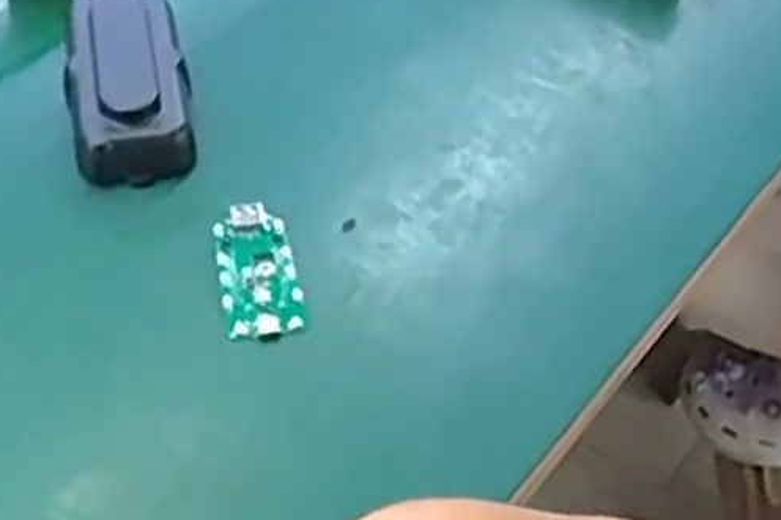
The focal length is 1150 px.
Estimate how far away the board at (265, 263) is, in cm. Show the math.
Edges: (243, 203), (268, 340)
Actual size ≈ 5.6 cm
Size in the image = √((268 - 243)² + (340 - 203)²) = 139 px
Depth = focal length × actual size / size in the image = 1150 × 5.6 / 139 = 46.3 cm
